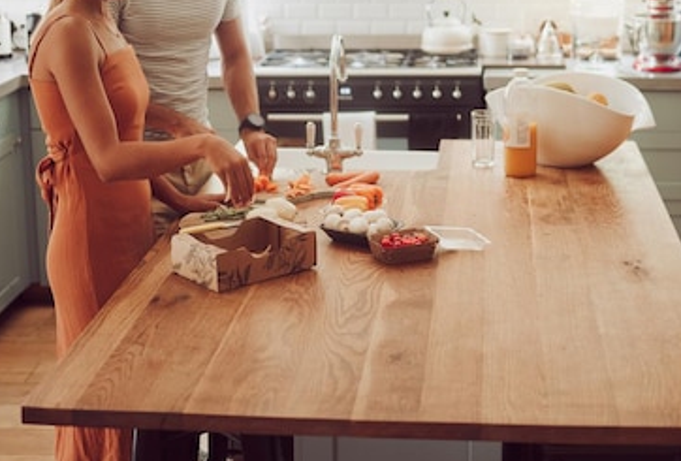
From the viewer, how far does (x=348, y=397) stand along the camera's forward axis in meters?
2.47

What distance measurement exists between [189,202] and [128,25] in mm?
488

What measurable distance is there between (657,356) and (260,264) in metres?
0.86

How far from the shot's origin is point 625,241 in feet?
11.2

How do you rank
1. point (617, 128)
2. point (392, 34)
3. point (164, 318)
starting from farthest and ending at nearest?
1. point (392, 34)
2. point (617, 128)
3. point (164, 318)

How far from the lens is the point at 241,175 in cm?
331

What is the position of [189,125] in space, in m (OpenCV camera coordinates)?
(-0.39, -0.27, 3.87)

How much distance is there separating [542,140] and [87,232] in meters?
1.35

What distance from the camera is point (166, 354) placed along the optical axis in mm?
2681

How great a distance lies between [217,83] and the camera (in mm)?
5850

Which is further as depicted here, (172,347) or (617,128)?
(617,128)

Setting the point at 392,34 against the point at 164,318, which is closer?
the point at 164,318

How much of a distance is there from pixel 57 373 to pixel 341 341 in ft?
1.66

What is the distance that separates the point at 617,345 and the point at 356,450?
51cm

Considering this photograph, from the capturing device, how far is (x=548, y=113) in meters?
4.04

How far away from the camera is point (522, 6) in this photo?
6.47 meters

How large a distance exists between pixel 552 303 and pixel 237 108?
5.36ft

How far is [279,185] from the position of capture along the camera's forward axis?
12.8 feet

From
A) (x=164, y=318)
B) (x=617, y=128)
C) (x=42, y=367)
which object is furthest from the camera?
(x=42, y=367)

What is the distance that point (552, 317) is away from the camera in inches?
113

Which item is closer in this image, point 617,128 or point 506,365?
point 506,365

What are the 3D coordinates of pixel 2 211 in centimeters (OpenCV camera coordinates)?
(-124, -7, 560)

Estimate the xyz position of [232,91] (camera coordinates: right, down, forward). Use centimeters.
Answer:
(-31, -40, 433)
